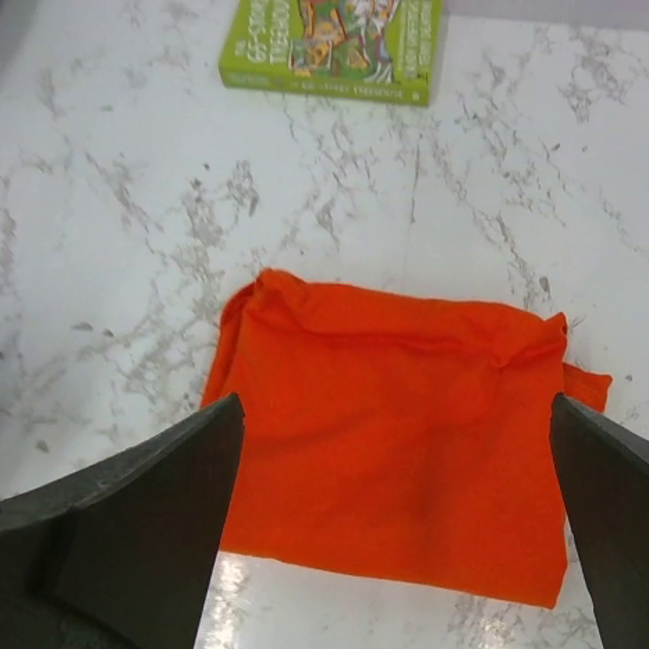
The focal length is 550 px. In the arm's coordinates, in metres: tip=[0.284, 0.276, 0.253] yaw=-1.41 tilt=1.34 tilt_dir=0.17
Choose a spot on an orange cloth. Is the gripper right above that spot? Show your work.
Orange cloth: pixel (396, 463)
Spot straight below the gripper: (401, 519)
Offset right in the picture ≈ -0.003 m
Offset up in the picture ≈ 0.035 m
Picture right, in the arm's axes = (cos(yaw), sin(yaw)) = (cos(-1.41), sin(-1.41)) = (0.160, -0.987)
Picture up, in the arm's axes = (-sin(yaw), cos(yaw)) = (0.987, 0.160)
Move = offset right * picture right + offset up * picture up = -0.003 * (0.160, -0.987) + 0.035 * (0.987, 0.160) = (0.034, 0.009) m
New position = tip + move = (0.284, 0.276) + (0.034, 0.009) = (0.318, 0.285) m
Length of the move = sqrt(0.034^2 + 0.009^2) = 0.035 m
Lined up (within 0.02 m)? 0.035 >= 0.02, so no
